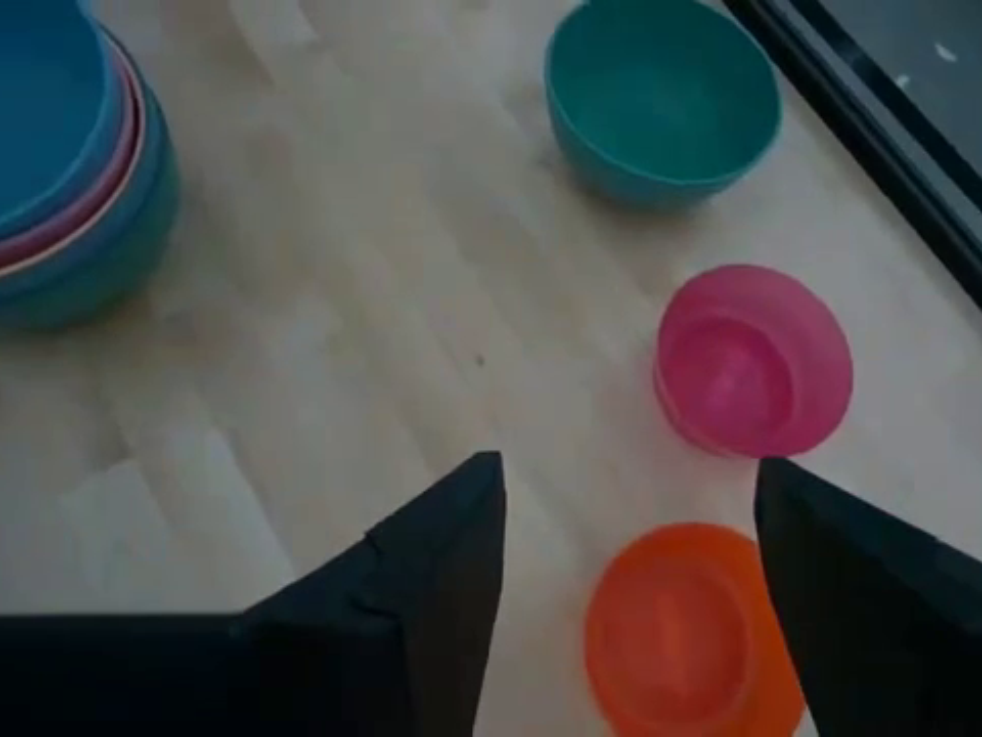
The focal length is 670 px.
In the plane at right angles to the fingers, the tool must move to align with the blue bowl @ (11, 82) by 0.29 m to the left and 0.08 m up.
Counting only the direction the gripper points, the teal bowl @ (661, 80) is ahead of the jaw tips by 0.42 m.
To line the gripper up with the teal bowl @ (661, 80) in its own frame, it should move 0.06 m to the right and 0.08 m up.
